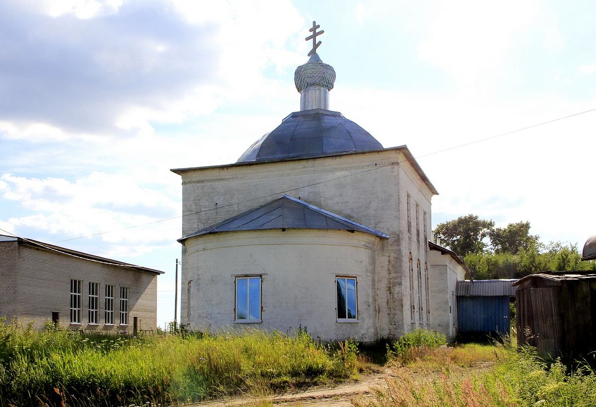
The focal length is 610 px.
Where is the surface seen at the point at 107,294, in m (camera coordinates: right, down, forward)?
(-8.34, 3.97, 26.60)

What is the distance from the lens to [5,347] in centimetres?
1202

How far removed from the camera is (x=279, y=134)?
884 inches

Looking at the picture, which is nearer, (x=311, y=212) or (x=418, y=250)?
(x=311, y=212)

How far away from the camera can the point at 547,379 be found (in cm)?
702

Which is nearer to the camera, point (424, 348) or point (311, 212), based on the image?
point (424, 348)

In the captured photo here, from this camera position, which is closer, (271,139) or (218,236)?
(218,236)

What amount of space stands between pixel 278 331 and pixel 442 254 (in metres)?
11.4

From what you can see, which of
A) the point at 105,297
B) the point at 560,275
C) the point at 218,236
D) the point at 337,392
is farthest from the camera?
the point at 105,297

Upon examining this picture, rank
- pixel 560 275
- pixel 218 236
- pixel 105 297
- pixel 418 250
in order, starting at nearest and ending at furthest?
pixel 560 275 → pixel 218 236 → pixel 418 250 → pixel 105 297

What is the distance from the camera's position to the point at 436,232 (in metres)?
57.1

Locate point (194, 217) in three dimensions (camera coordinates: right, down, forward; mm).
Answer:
(-3668, 515, 21573)

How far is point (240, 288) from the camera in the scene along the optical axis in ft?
55.5

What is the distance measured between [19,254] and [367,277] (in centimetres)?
1190

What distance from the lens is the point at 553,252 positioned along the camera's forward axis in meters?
48.5

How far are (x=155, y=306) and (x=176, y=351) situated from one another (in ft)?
65.5

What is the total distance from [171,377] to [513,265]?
130ft

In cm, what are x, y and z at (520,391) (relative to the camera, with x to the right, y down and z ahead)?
(246, 208, 668)

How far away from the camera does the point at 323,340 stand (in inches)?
646

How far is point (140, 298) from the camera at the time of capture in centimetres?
2944

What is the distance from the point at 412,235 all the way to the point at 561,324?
9351 mm

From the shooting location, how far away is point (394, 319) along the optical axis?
18282 mm

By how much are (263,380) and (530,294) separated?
592 cm
